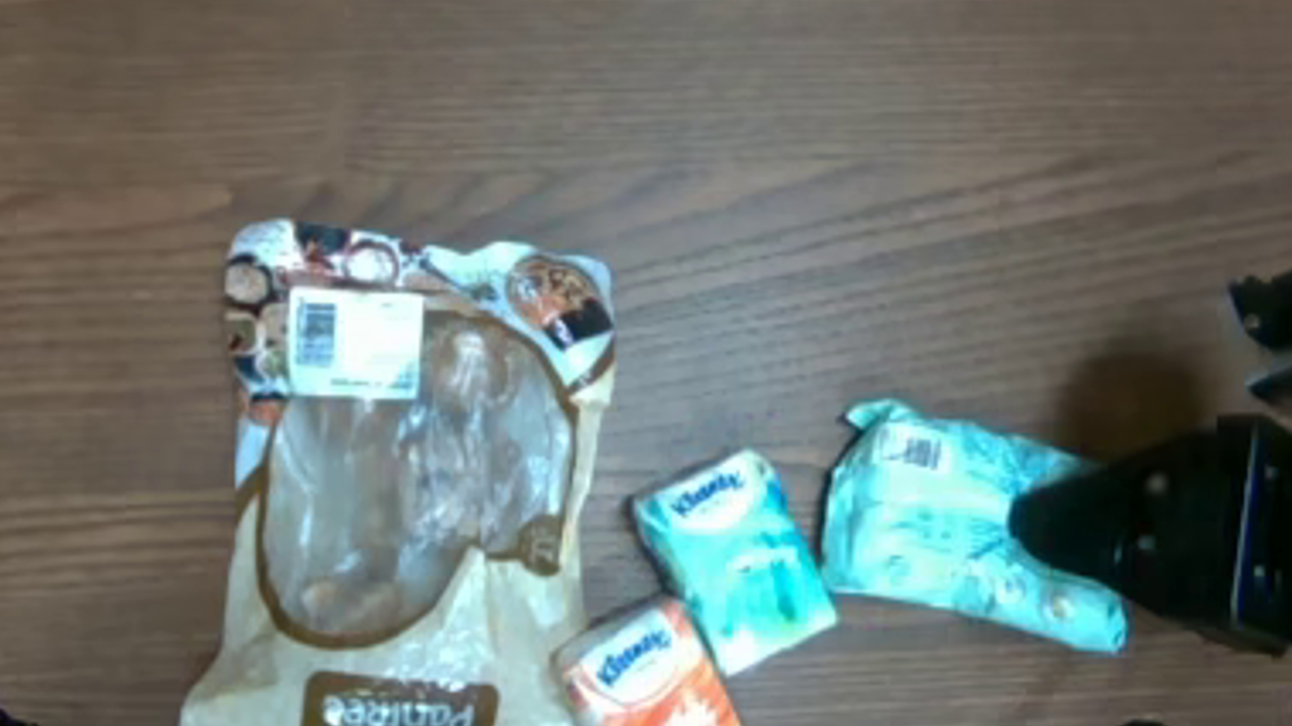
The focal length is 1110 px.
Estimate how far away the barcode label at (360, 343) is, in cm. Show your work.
Physical size ≈ 4.9 cm
Edge pixels: (287, 339), (420, 347)
Size in pixels = √((420 - 287)² + (347 - 339)²) = 133 px
Depth = focal length × physical size / size in pixels = 1110 × 4.9 / 133 = 40.9 cm
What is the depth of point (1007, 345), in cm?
46.3
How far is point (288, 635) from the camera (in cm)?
40.2
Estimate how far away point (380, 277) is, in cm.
41.7
